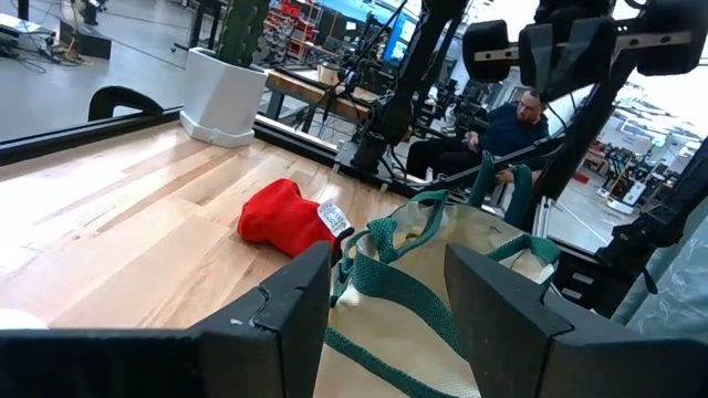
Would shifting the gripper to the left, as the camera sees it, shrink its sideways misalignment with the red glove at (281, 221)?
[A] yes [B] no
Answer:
[A] yes
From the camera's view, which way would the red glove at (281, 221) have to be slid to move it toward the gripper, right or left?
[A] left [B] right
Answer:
[B] right
